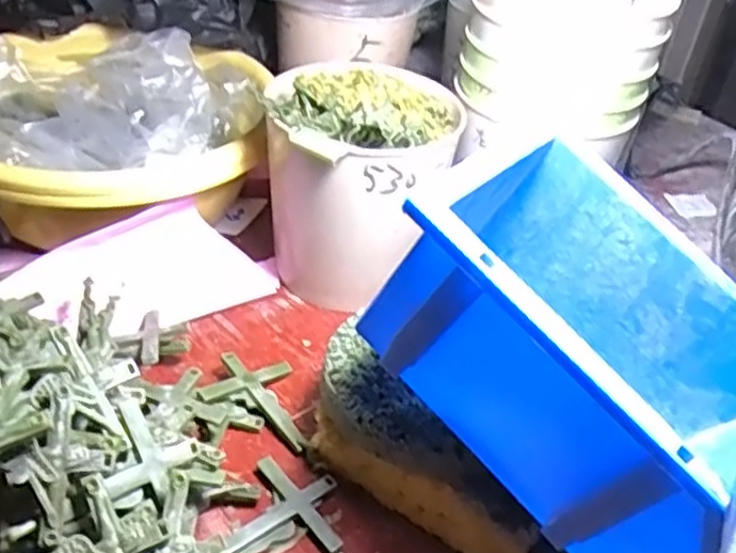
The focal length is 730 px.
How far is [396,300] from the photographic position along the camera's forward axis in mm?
287

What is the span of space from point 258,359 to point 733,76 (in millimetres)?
1044

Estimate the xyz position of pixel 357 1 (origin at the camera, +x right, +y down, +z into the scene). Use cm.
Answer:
(-0.7, -20.0, 53.5)

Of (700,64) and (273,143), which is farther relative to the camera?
(700,64)

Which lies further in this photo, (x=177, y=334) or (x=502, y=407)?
(x=177, y=334)

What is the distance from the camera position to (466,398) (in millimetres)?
286

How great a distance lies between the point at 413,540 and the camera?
1.114ft

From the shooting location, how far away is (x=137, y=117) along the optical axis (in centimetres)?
47.5

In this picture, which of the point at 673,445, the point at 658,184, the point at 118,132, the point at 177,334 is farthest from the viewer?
the point at 658,184

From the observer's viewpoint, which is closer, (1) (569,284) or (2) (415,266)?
(2) (415,266)

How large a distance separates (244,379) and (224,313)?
71 millimetres

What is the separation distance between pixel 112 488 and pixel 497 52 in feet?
1.000

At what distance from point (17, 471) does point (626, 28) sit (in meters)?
0.351

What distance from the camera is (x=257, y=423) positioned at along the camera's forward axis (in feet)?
1.251

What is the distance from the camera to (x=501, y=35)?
0.415 metres

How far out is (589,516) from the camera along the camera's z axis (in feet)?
0.850

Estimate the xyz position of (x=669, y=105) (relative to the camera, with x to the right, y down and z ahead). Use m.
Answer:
(0.312, -0.177, 0.759)

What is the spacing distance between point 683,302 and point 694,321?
1.0cm

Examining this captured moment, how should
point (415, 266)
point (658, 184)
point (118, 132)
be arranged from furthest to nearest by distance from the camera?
point (658, 184), point (118, 132), point (415, 266)

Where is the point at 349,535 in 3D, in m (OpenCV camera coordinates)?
(-0.009, 0.119, 0.338)

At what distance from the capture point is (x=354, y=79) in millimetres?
418

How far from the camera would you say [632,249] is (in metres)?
0.328

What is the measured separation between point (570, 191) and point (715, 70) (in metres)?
0.998
